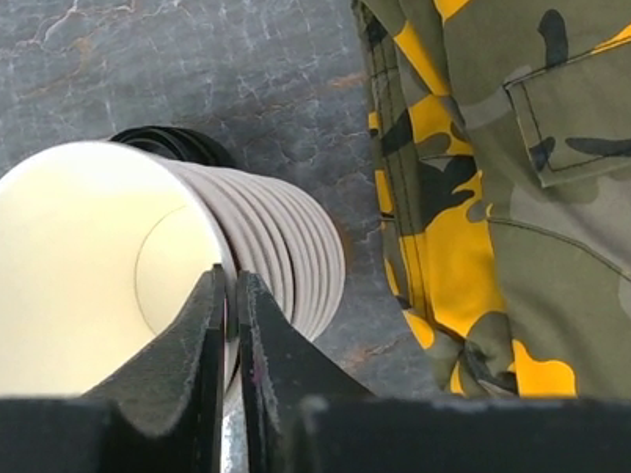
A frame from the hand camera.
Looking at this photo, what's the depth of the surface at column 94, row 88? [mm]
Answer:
417 millimeters.
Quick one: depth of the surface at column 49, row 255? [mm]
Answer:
187 millimeters.
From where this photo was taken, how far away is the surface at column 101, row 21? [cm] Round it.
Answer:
41 centimeters.
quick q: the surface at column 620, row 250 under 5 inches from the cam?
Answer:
No.
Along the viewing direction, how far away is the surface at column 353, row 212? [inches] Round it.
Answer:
15 inches.
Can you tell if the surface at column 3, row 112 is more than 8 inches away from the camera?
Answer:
Yes.
